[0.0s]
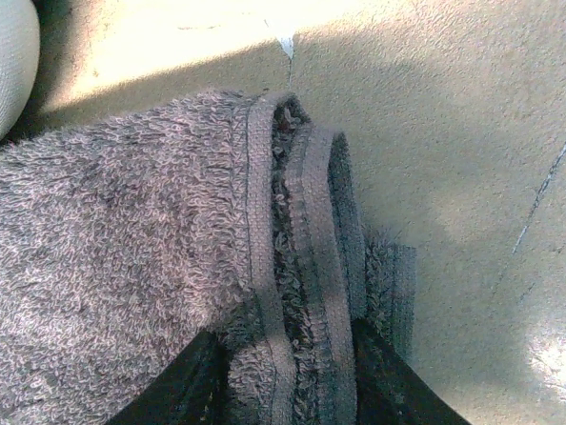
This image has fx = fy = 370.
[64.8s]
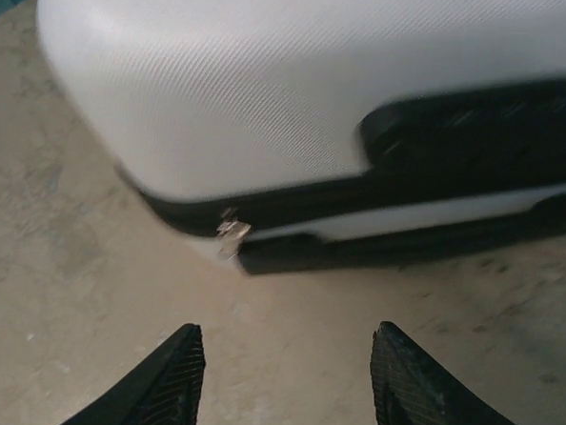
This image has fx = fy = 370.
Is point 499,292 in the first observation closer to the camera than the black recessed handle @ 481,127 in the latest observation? yes
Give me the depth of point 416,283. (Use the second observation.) ~26.1 centimetres
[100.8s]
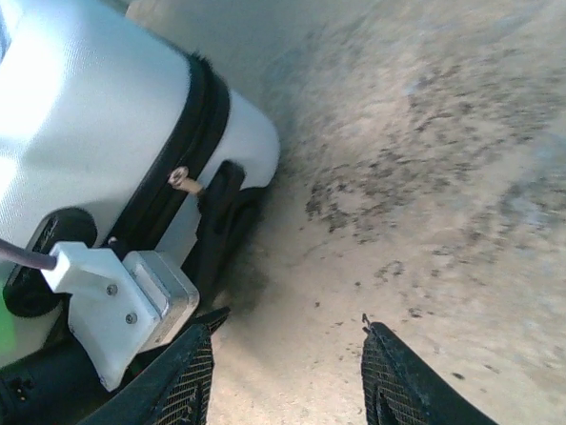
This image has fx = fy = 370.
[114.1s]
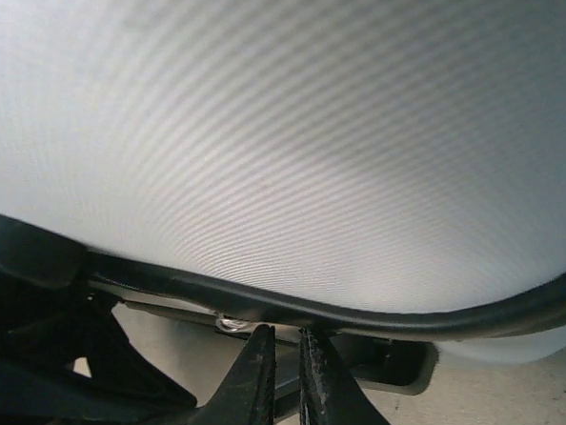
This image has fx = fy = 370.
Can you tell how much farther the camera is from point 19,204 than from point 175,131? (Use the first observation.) ~2.0 centimetres
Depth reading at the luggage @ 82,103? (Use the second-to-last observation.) ~20.5 centimetres
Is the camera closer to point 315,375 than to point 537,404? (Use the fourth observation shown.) yes
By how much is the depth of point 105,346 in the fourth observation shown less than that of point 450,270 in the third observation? 7.2 centimetres
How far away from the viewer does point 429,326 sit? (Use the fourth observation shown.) ~7.3 centimetres
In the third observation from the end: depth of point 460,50 ~11.5 centimetres
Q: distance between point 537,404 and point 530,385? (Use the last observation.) ~0.7 centimetres
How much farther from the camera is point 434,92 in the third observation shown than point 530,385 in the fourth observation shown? 11.8 centimetres
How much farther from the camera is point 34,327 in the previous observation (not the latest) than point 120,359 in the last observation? 9.2 centimetres
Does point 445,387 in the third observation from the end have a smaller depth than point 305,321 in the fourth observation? yes
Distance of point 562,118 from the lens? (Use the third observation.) ~21.9 centimetres
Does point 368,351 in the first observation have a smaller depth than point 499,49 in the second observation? yes
